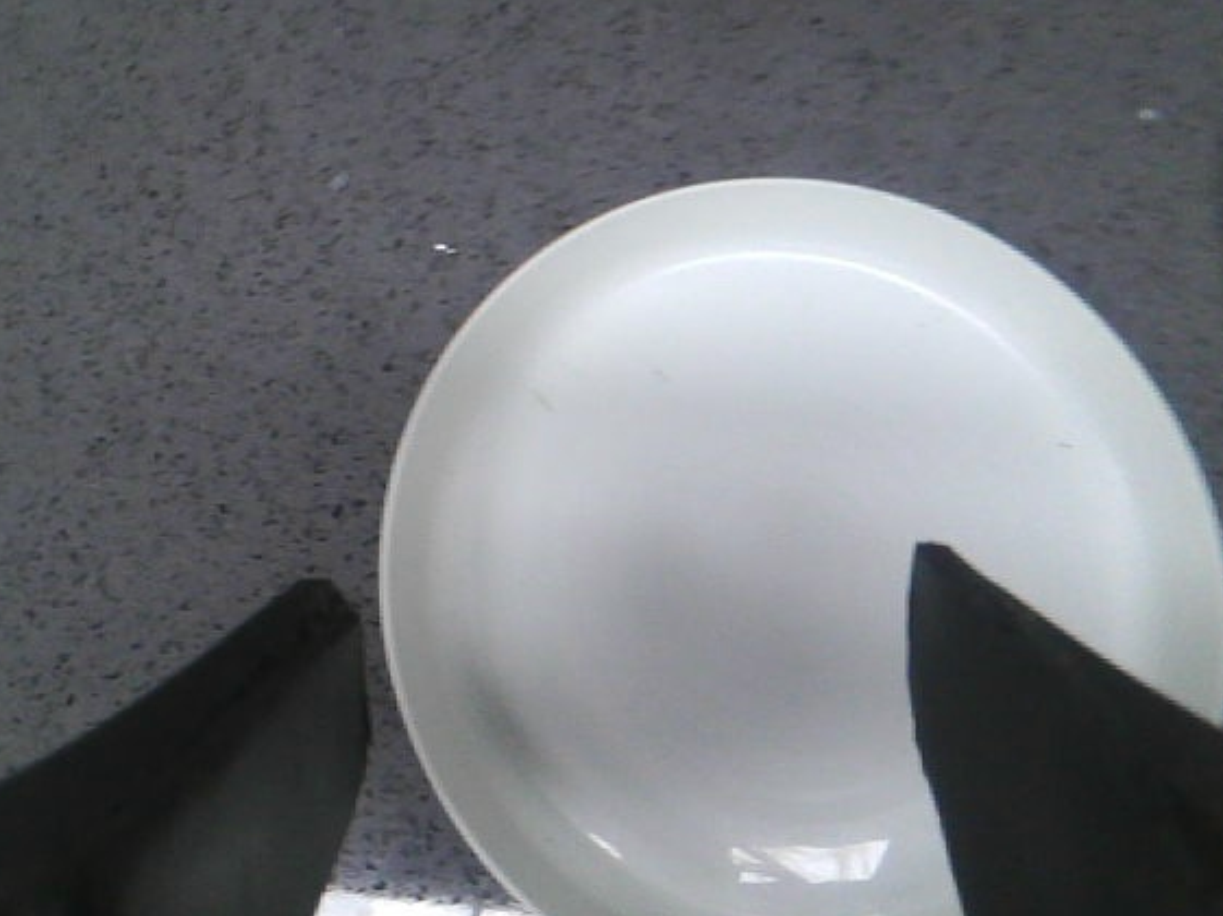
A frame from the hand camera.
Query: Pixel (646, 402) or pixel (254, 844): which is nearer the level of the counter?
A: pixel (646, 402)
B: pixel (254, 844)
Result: A
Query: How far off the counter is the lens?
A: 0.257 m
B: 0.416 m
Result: A
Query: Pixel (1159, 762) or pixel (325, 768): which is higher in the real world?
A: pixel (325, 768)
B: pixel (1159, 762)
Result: B
